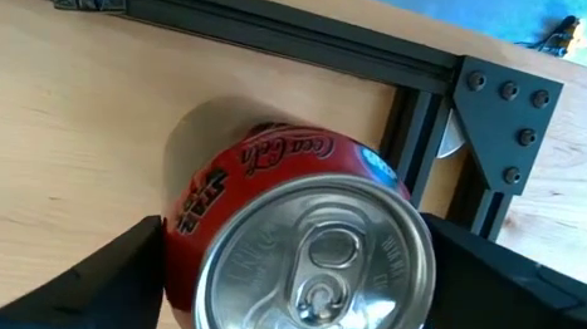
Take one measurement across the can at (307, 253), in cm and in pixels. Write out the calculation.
Real span ≈ 5.8 cm
Endpoints: (166, 253), (431, 253)
Apparent span = 431 − 166 = 265 px
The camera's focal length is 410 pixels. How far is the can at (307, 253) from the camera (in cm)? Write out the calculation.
Depth = focal length × real span / apparent span = 410 × 5.8 / 265 = 9.0 cm
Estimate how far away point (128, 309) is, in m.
0.08
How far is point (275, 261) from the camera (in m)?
0.09
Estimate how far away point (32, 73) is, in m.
0.17
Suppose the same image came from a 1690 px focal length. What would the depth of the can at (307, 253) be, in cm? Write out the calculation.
Depth = focal length × real span / apparent span = 1690 × 5.8 / 265 = 37.0 cm
